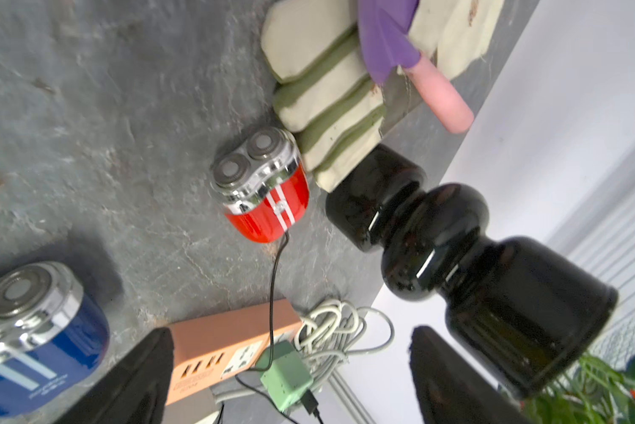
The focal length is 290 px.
green adapter pixel: (284, 375)
black vase (x, y): (447, 247)
pixel of the orange power strip: (223, 339)
